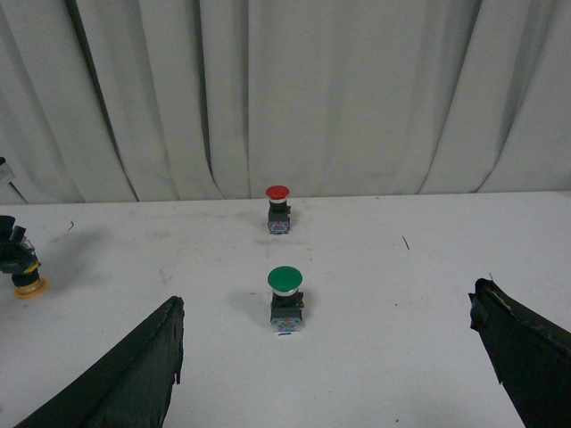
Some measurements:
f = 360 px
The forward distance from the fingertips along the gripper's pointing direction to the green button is 22.3cm.
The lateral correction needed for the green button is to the left.
